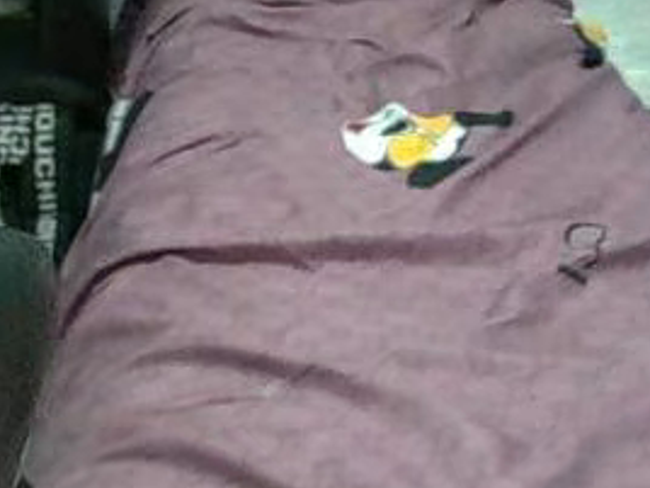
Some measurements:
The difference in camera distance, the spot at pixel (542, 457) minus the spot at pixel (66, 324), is -161 millimeters.
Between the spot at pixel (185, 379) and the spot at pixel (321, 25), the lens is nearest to the spot at pixel (185, 379).
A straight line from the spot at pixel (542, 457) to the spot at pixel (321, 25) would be 616 millimeters long.
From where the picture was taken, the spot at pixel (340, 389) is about 449 millimeters away.
